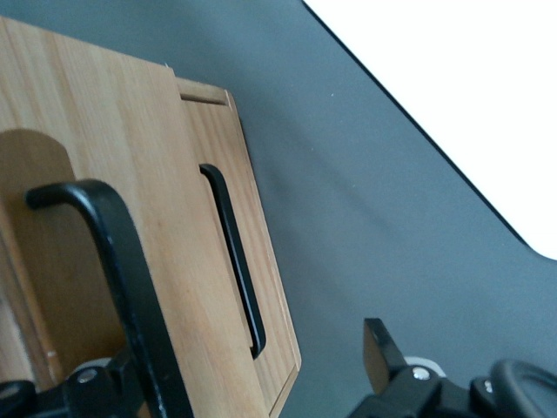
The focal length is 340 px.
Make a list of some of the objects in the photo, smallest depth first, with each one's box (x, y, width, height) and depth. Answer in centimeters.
- wooden drawer box: [0, 18, 301, 399], 14.8 cm
- white board: [305, 0, 252, 260], 29.2 cm

